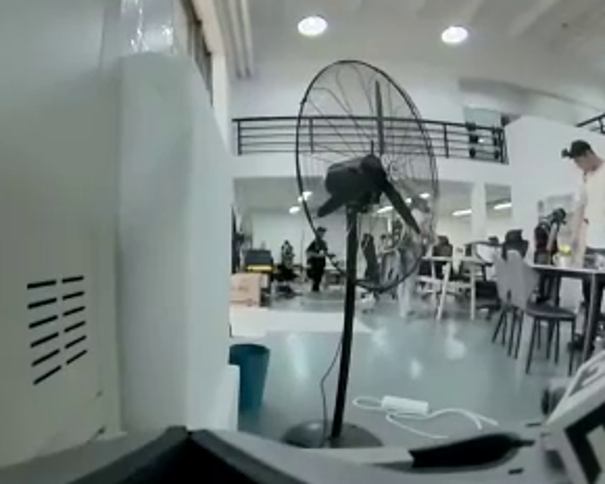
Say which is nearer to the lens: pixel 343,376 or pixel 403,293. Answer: pixel 343,376
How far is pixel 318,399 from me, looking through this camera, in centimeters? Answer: approximately 170.5 cm
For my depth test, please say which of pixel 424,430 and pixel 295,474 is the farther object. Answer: pixel 424,430
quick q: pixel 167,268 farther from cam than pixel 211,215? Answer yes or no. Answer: no
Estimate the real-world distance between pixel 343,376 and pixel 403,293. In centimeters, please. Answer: approximately 340.2 cm
